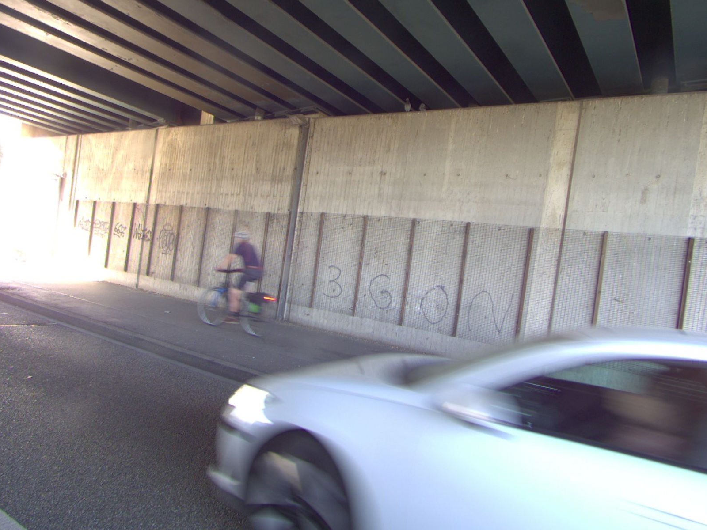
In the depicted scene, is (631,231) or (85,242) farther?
(85,242)

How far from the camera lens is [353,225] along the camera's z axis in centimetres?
914

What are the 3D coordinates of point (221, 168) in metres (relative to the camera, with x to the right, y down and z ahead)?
(-3.42, -2.40, 11.20)

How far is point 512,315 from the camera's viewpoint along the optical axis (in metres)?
7.49

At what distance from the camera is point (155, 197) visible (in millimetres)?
12468

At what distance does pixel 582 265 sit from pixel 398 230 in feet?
10.6

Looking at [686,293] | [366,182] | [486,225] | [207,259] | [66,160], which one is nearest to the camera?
[686,293]

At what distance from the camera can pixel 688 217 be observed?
645 centimetres

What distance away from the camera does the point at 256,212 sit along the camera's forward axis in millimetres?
10470

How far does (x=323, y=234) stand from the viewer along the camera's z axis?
9.45 metres

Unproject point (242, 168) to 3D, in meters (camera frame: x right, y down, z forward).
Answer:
(-2.75, -2.30, 10.80)

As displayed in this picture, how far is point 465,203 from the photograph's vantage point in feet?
26.3

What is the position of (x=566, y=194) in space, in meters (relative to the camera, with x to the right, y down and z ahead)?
(3.48, -1.10, 7.28)

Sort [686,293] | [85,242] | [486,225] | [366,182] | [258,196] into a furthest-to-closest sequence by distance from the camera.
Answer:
[85,242]
[258,196]
[366,182]
[486,225]
[686,293]

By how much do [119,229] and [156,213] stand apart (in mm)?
1791

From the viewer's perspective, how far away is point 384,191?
29.0 ft

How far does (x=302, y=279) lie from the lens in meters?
9.67

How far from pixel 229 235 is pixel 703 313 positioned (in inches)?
369

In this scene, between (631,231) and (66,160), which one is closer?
(631,231)

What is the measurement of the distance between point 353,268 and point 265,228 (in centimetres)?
255

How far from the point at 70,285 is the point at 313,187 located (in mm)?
7499

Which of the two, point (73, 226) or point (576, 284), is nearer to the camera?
point (576, 284)

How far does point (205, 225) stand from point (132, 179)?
365cm
